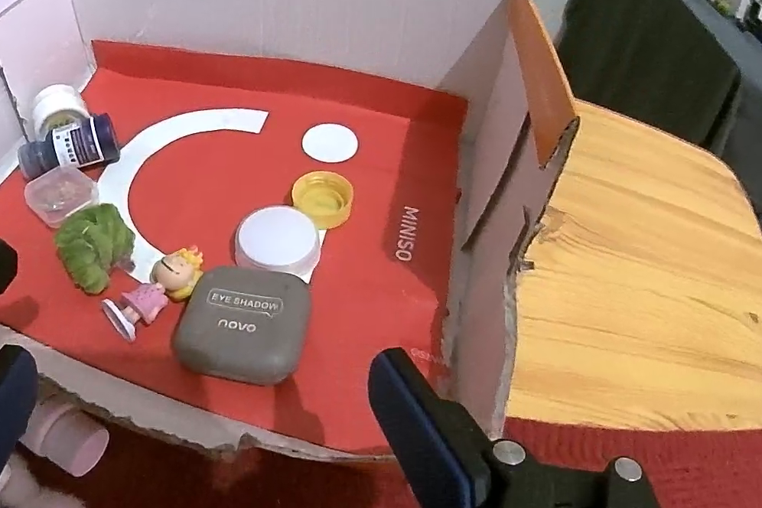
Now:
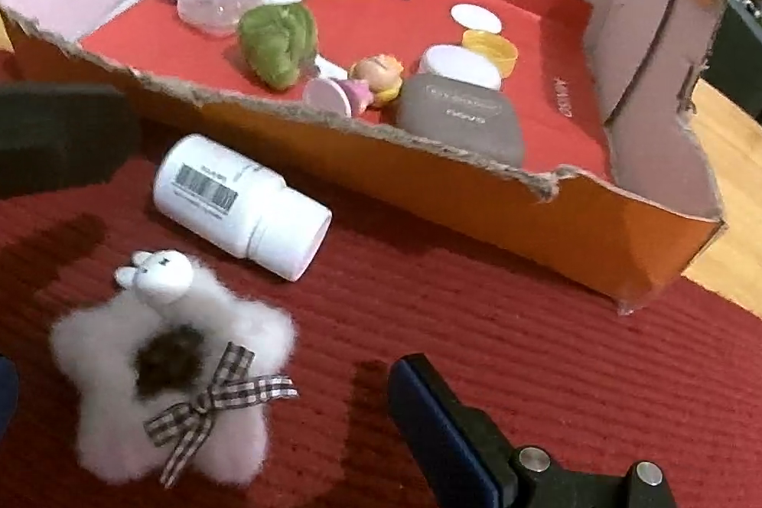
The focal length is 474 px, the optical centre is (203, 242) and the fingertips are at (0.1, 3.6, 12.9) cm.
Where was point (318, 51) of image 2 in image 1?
[139, 239]
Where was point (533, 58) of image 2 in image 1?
[386, 184]
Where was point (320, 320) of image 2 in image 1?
[104, 503]
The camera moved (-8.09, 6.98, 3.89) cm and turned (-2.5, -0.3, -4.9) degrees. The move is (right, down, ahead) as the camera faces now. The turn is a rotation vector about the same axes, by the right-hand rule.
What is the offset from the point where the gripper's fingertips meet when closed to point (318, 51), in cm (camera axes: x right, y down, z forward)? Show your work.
In image 1: (139, 239)
Lens distortion: large, but it has little effect on this depth
Corrected for the turn = (139, 239) rotated by (2.5, 0.3, 4.9) degrees = (143, 213)
Shift in x = 143 - 318 = -175 px
Pixels from centre = 143 - 203 = -60 px
Depth = (focal length * move right - pixels from centre * move ahead) / shift = (474 * (-8.09) - (-60) * 3.89) / (-175) = (-3834.66 - (-233.4)) / (-175) = -3601.26 / (-175) = 20.6 cm
Right of the camera ≈ 5.4 cm
Down from the camera ≈ -9.0 cm
From the fingertips = (right, down, depth) - fingertips = (5.4, -9.0, 20.6) - (0.1, 3.6, 12.9) = (5.3, -12.6, 7.7) cm
Is that point where the fingertips would close? no
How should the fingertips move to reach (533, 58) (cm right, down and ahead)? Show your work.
In image 1: (386, 184)
Lens distortion: too large to triangulate
Estimated depth ≈ 20.1 cm
Right of the camera ≈ 18.4 cm
Down from the camera ≈ -10.3 cm
From the fingertips = (right, down, depth) - fingertips = (18.4, -10.3, 20.1) - (0.1, 3.6, 12.9) = (18.3, -13.9, 7.2) cm
Is that point where the fingertips would close? no
